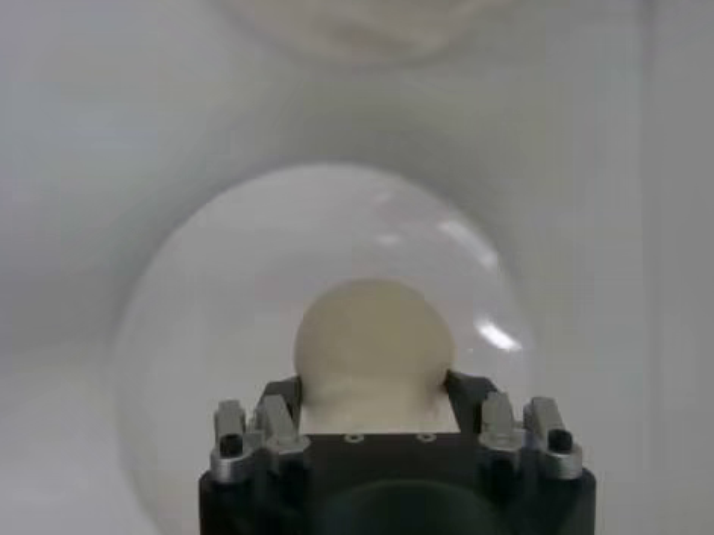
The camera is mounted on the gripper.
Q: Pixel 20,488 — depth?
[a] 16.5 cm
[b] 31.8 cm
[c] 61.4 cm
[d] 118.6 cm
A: b
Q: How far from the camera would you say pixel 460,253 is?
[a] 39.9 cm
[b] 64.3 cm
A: a
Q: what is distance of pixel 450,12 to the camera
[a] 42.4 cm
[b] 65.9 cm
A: a
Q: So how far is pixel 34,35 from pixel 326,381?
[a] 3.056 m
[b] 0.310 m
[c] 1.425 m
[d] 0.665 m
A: b
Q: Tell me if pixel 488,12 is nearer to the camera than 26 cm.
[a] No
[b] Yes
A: a
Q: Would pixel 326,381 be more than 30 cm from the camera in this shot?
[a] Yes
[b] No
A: b
